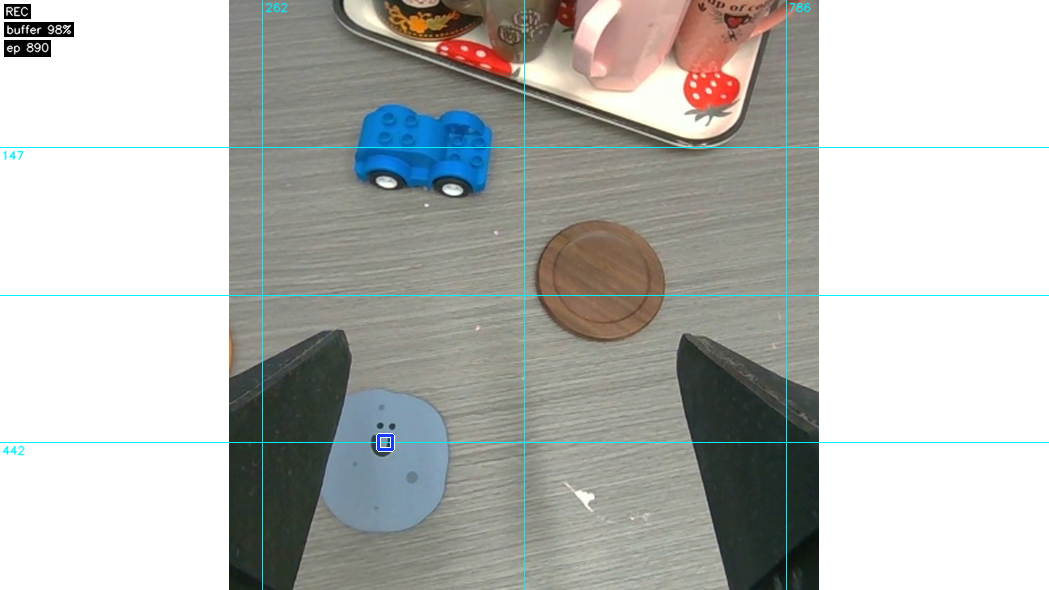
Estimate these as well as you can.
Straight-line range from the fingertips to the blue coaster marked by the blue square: 237 millimeters.
